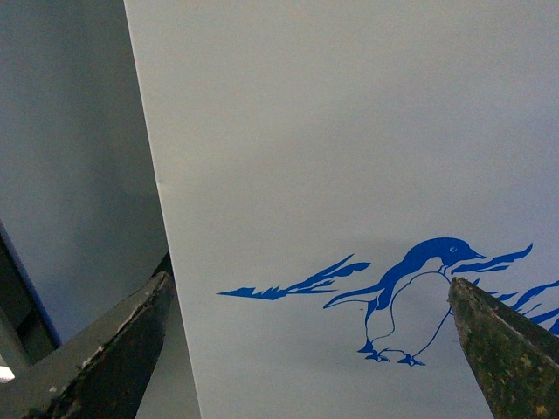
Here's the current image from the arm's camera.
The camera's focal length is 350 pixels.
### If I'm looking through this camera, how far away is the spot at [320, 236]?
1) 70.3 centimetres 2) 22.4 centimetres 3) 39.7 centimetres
2

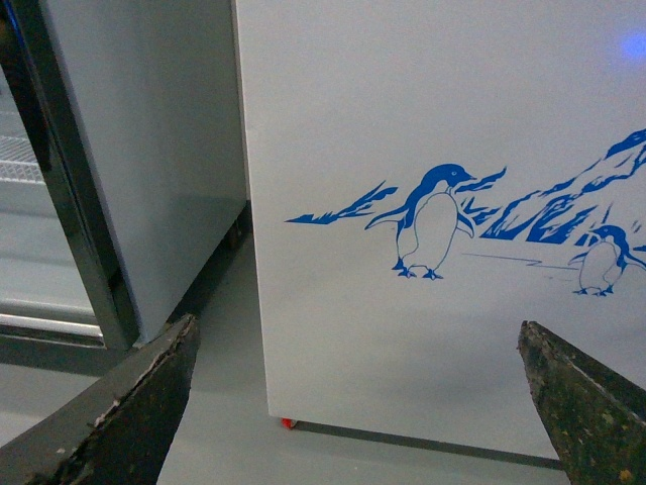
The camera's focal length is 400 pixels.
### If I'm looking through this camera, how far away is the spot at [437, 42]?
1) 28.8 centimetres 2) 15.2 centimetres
1

